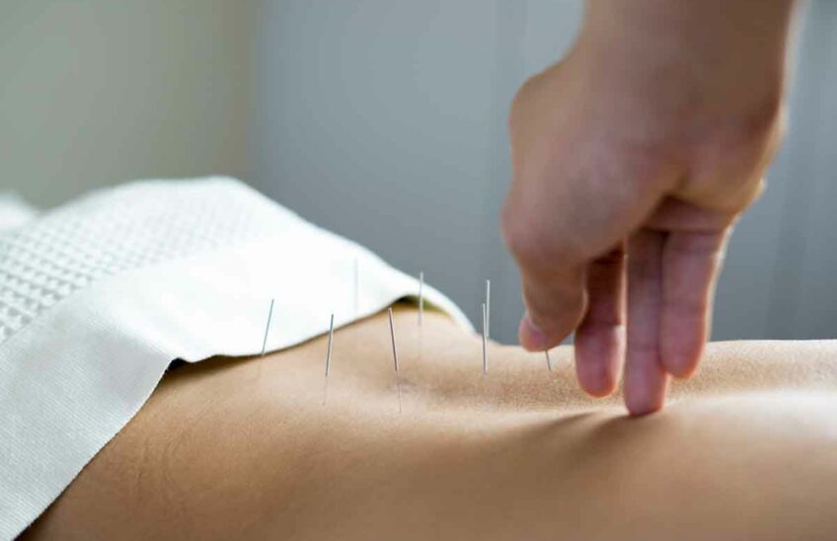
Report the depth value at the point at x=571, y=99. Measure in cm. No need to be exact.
The range from the camera to the point at x=571, y=99 is 42 centimeters.

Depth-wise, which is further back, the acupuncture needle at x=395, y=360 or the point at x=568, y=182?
Between the acupuncture needle at x=395, y=360 and the point at x=568, y=182, the object deeper in the scene is the acupuncture needle at x=395, y=360.

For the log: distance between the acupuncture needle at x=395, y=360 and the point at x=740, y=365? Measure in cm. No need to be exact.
The vector from the acupuncture needle at x=395, y=360 to the point at x=740, y=365 has a length of 14 centimeters.

